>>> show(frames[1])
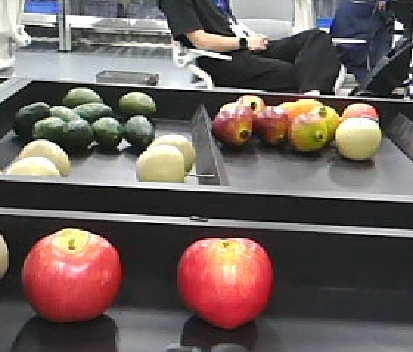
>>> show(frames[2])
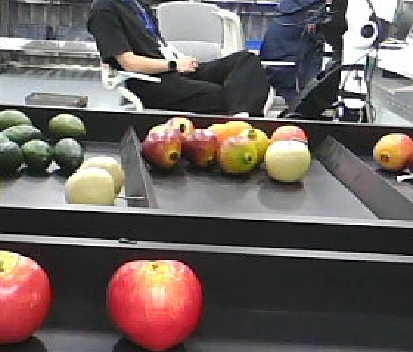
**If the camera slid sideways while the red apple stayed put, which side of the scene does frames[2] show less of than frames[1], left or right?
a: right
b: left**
b

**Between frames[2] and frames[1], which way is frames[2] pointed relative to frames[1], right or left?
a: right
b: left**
a

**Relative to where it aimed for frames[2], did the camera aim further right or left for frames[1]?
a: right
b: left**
b

